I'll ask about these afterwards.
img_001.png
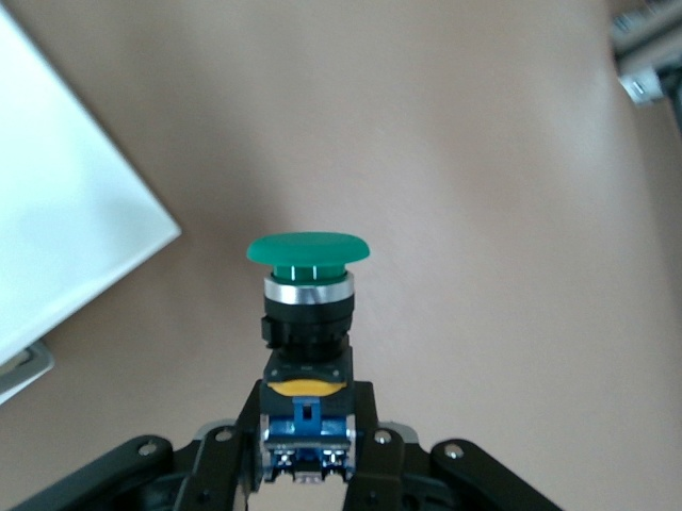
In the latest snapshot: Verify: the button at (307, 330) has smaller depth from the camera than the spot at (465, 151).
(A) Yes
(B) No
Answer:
(A) Yes
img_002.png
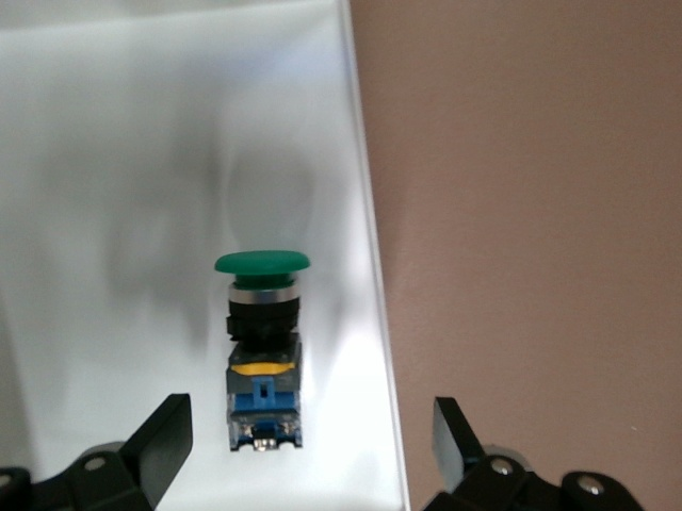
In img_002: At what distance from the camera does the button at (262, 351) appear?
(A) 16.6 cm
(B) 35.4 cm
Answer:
(A) 16.6 cm
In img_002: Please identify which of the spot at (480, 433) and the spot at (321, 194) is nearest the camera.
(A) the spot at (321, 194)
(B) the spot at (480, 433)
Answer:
(A) the spot at (321, 194)
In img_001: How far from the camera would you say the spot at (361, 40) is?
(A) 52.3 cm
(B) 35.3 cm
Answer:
(B) 35.3 cm
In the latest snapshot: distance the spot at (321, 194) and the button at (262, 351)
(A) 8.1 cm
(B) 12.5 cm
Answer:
(A) 8.1 cm
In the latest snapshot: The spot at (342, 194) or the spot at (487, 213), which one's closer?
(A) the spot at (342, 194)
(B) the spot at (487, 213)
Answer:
(A) the spot at (342, 194)
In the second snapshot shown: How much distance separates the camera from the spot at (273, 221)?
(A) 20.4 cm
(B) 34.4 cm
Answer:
(A) 20.4 cm
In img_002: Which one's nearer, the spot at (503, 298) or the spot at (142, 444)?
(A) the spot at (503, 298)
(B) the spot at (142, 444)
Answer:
(B) the spot at (142, 444)
